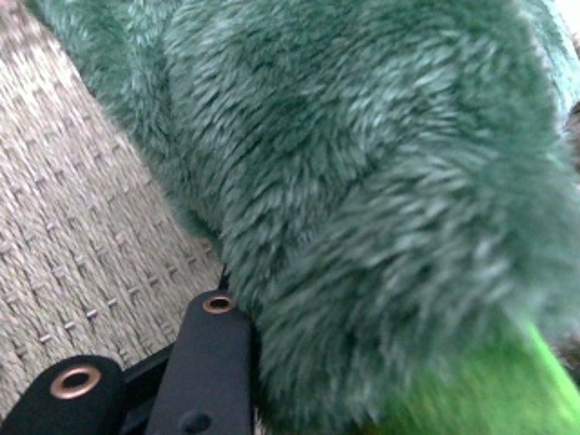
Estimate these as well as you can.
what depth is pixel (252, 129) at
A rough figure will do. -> ~8 cm.
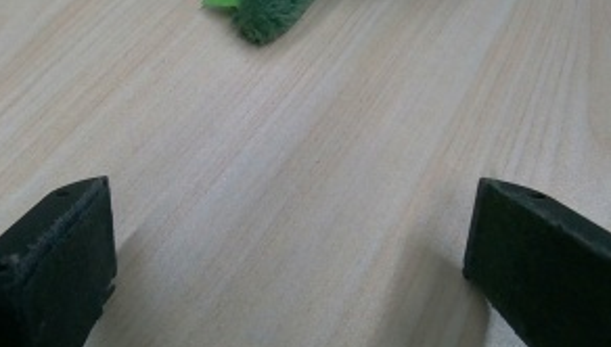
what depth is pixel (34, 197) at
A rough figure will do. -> ~10 cm.
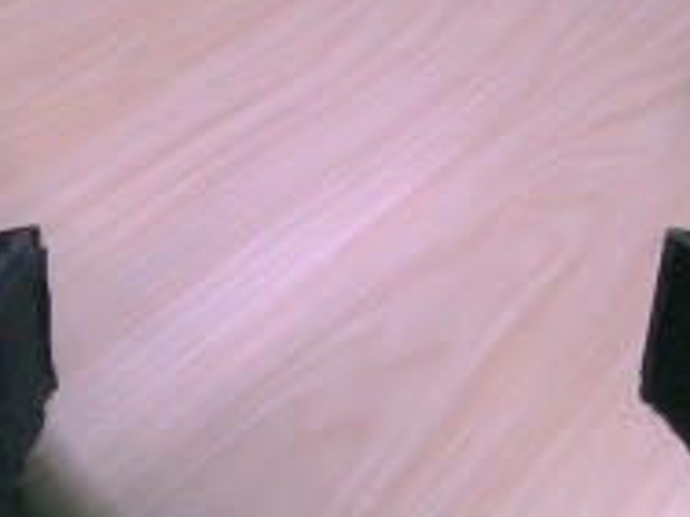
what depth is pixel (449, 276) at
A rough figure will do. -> ~31 cm.
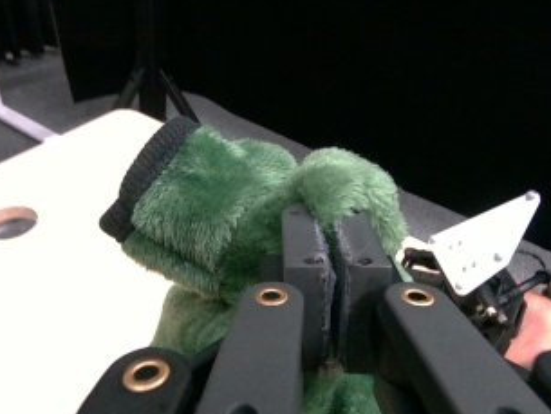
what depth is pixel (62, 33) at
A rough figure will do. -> ~140 cm.
